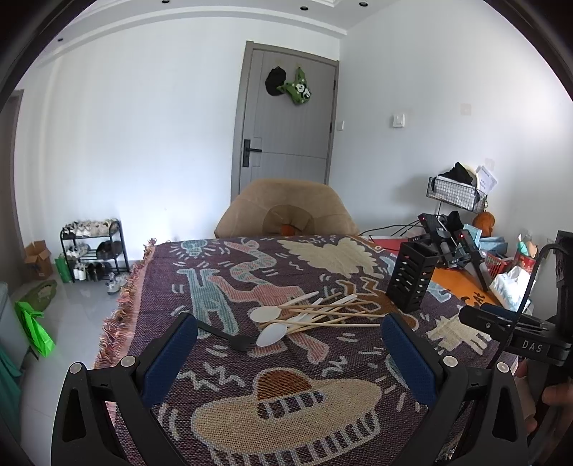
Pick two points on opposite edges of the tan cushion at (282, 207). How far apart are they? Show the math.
Physical span ≈ 47.0 cm
Edge pixels: (228, 208), (343, 206)
Span in pixels = √((343 − 228)² + (208 − 206)²) = 115 px
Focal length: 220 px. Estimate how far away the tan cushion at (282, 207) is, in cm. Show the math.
Depth = focal length × physical span ÷ span in pixels = 220 × 47.0 ÷ 115 = 89.9 cm
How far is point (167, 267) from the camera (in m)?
0.453
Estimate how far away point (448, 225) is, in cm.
70.0
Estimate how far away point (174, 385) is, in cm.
20.3
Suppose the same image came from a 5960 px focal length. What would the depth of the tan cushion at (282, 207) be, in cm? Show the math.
Depth = focal length × physical span ÷ span in pixels = 5960 × 47.0 ÷ 115 = 2435.8 cm
